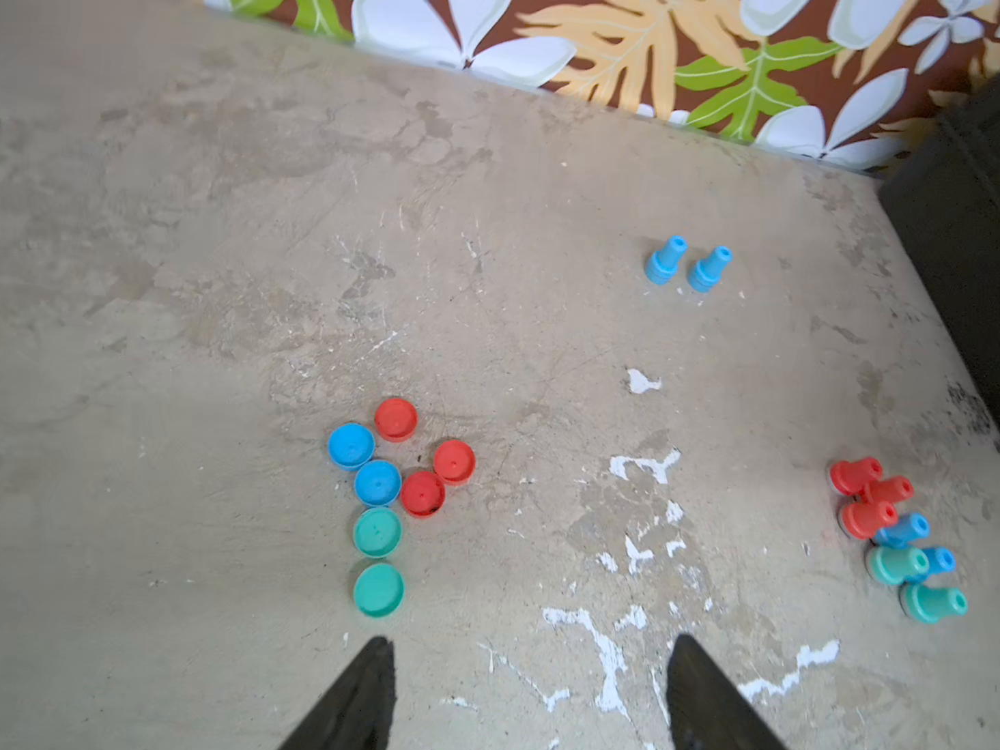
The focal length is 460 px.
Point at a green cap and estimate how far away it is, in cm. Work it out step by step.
Location: (378, 589)
Opposite edges: (361, 573), (397, 608)
Size in the image = sqrt((397 - 361)**2 + (608 - 573)**2) = 50 px
Physical size ~ 2.6 cm
Distance = focal length * physical size / size in the image = 460 * 2.6 / 50 = 23.9 cm
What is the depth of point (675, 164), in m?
0.508
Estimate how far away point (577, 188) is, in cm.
44.3
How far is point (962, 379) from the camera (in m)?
0.494
